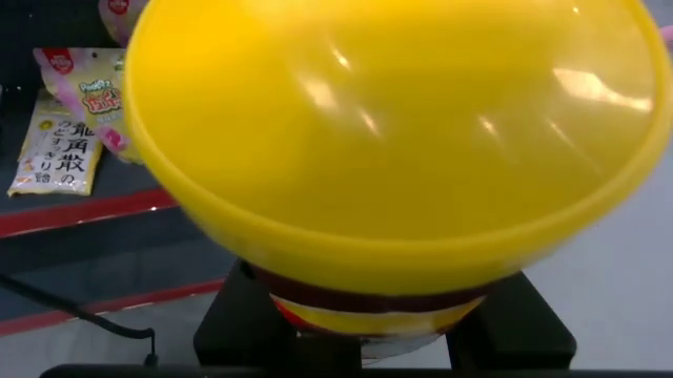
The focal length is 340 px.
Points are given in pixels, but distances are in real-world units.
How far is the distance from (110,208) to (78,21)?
13.55 inches

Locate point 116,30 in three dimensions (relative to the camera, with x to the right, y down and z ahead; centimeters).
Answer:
(-38.1, -28.0, 60.2)

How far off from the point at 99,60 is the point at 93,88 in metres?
0.045

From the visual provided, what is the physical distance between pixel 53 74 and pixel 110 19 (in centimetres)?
14.5

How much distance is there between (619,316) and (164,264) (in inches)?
52.46

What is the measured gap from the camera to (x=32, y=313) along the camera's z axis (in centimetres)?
88.9

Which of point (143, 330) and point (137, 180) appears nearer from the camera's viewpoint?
point (137, 180)

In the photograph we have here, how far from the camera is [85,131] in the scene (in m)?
0.640

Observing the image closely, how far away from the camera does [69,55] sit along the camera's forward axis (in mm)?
505

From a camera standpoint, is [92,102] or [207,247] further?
[207,247]

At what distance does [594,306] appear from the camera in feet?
3.449

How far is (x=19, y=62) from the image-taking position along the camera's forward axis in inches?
26.19

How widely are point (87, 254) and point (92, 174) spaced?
18.39 inches

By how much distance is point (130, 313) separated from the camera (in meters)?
0.928

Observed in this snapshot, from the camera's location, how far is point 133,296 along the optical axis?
2.984 feet

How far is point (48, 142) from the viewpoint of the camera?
62.0cm

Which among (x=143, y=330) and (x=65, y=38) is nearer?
(x=65, y=38)

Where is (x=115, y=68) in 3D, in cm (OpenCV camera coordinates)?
(-32.2, -18.0, 50.7)

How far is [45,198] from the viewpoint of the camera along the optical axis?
0.594 m

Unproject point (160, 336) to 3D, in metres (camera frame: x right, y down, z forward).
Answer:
(-0.458, 0.384, 0.912)

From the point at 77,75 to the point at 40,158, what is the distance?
195 millimetres
